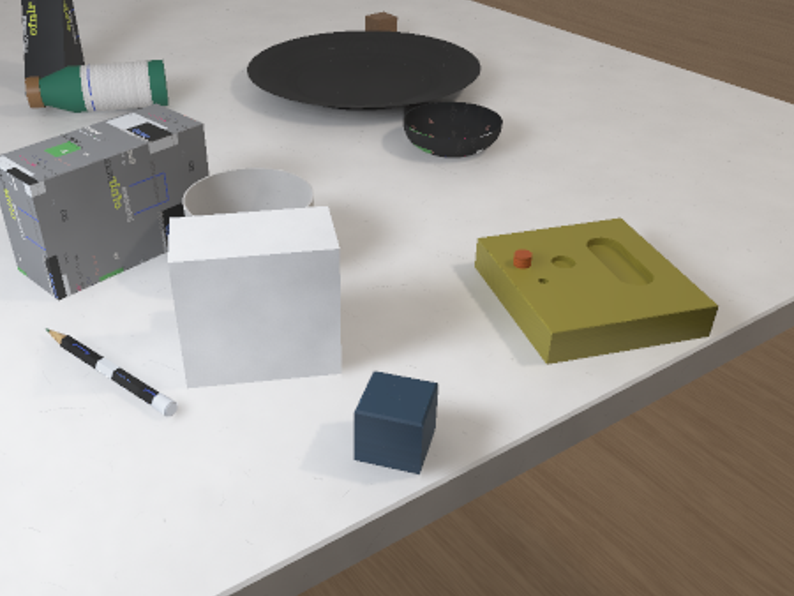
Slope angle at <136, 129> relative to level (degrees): 0
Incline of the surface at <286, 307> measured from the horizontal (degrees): 90
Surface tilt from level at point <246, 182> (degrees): 86
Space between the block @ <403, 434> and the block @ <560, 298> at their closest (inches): 3.7
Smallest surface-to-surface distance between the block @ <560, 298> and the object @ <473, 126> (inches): 6.3
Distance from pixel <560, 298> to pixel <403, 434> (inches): 6.4
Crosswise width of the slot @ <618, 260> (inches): 1.0
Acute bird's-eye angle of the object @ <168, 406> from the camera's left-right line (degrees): 37
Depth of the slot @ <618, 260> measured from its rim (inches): 0.2
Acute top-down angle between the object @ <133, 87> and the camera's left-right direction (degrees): 13
